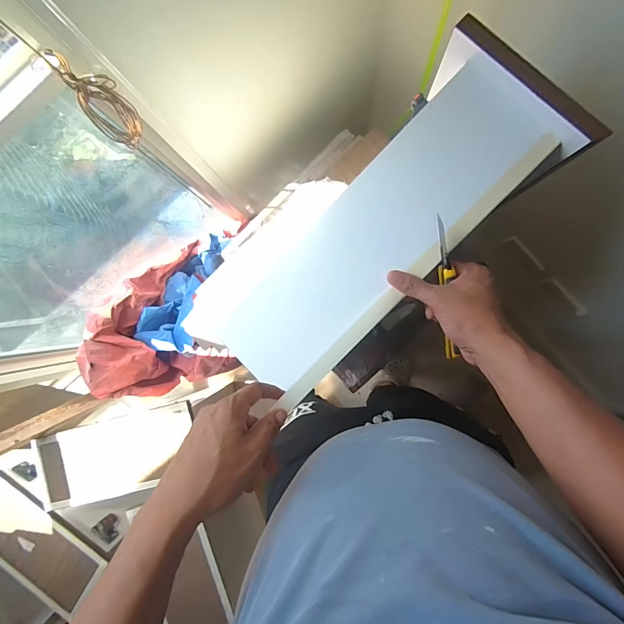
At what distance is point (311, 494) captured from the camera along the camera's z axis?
0.306 metres

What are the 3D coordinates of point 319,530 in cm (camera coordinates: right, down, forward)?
(0.5, 16.0, 26.4)

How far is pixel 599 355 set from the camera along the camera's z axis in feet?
3.673

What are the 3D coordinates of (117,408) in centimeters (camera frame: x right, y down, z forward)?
(-78.6, 38.4, 140.3)

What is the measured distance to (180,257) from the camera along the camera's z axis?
1198 mm

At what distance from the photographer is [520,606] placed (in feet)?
0.679

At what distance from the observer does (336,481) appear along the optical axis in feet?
0.989

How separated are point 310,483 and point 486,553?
0.469 ft

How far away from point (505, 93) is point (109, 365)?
1.059 m

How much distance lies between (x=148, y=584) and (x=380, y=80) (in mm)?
1137

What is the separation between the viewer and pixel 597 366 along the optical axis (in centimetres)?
115.8

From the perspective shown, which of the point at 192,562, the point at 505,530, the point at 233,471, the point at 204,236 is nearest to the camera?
the point at 505,530

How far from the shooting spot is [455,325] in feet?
1.226

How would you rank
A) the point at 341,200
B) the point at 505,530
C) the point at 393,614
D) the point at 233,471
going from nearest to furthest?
the point at 393,614
the point at 505,530
the point at 233,471
the point at 341,200

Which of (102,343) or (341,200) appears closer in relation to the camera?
(341,200)

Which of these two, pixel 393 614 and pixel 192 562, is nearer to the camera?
pixel 393 614

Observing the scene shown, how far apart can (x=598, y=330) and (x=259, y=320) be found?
3.197ft

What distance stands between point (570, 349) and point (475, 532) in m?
1.231

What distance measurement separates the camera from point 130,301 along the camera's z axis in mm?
1001

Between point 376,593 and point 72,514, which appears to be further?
point 72,514

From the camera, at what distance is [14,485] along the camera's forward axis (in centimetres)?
96.0

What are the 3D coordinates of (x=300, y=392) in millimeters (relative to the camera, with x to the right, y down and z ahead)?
(-14, 91, 404)

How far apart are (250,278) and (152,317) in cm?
37.0
